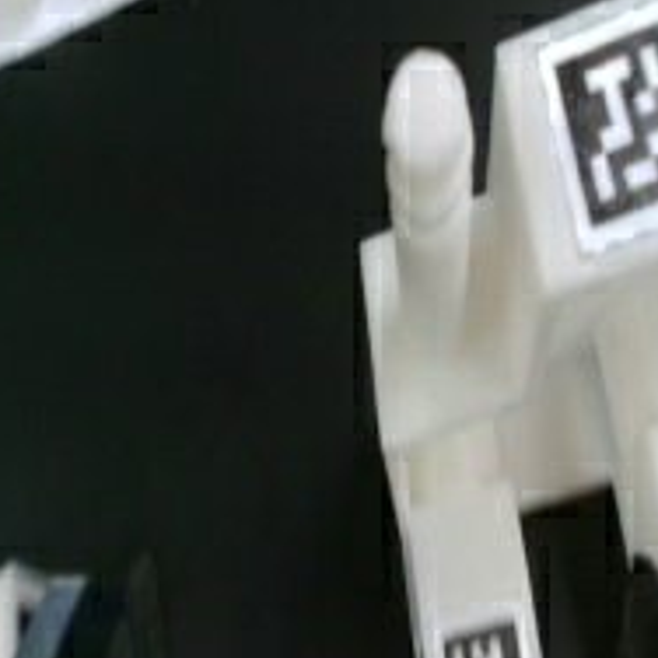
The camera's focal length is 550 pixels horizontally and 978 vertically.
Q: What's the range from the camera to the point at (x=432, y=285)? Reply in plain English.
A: The estimated depth of the point at (x=432, y=285) from the camera is 4 inches.
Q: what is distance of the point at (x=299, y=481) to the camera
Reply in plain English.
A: The point at (x=299, y=481) sits 8 inches from the camera.
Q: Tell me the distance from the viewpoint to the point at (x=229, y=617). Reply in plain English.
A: Seen from the camera, the point at (x=229, y=617) lies at a depth of 7 inches.
